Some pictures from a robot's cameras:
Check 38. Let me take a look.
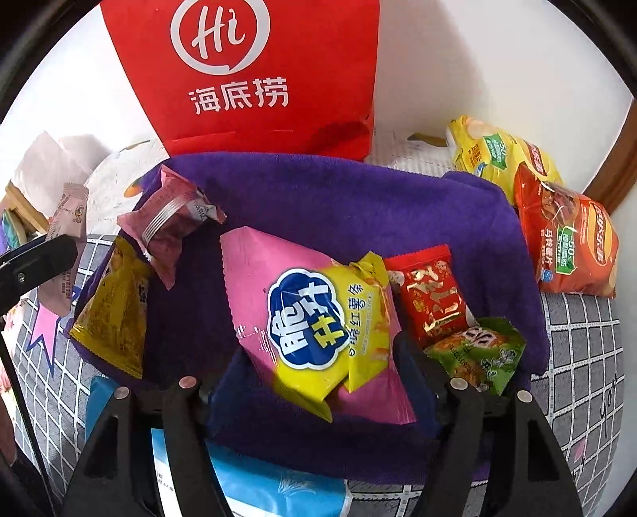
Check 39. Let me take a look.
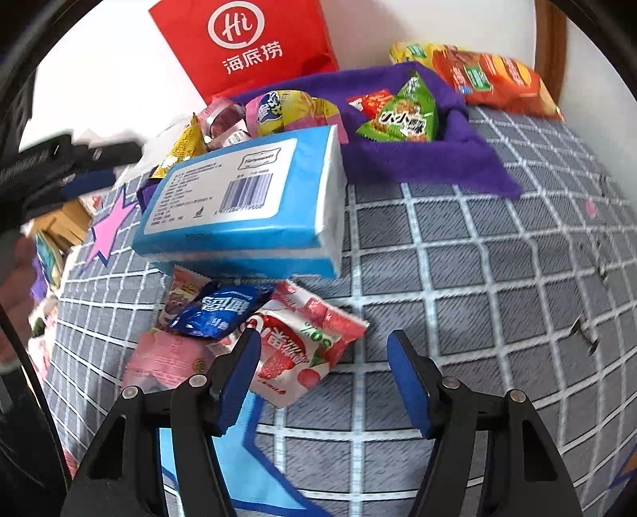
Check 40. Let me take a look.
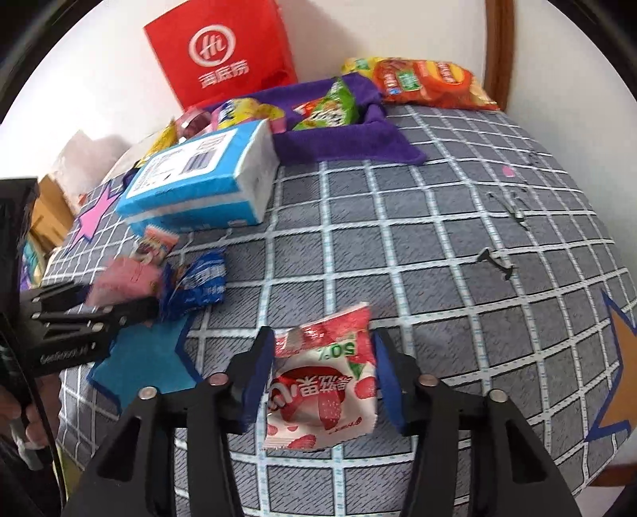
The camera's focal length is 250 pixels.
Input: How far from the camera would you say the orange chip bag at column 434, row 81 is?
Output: Around 25.7 cm.
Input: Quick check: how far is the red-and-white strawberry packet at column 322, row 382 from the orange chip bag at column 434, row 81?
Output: Around 40.3 cm.
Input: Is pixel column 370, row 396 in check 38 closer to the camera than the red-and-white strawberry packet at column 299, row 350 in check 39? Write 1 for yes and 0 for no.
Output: 1
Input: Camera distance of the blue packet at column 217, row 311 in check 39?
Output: Around 12.5 cm.
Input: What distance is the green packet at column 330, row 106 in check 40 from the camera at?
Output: Around 23.0 cm.
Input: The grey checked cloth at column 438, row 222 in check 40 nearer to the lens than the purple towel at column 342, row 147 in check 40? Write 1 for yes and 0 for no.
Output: 1
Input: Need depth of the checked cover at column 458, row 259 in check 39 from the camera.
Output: Around 14.0 cm.
